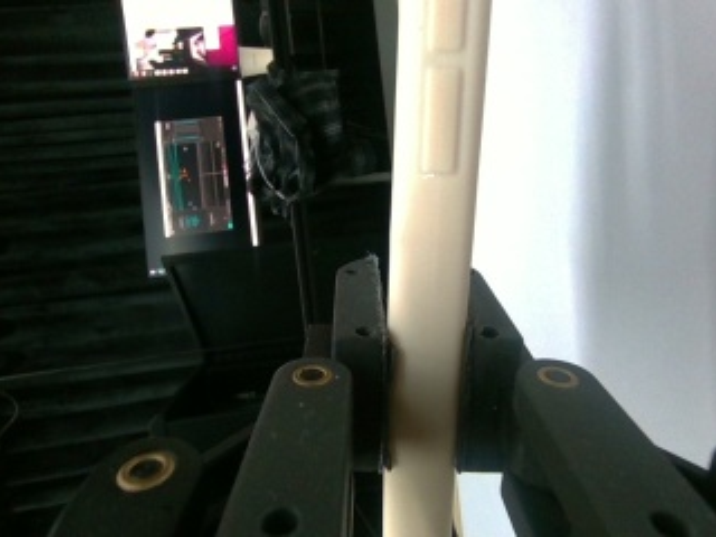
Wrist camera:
the case seen at column 432, row 168 distance from lens: 7.5 cm
viewer distance to the spot at column 710, row 198: 14.0 cm
the spot at column 124, row 488 depth (from camera): 5.5 cm
3D distance between the case seen at column 432, row 168 and the spot at column 126, row 307: 188.7 cm
the spot at column 556, row 356 distance to camera: 23.4 cm
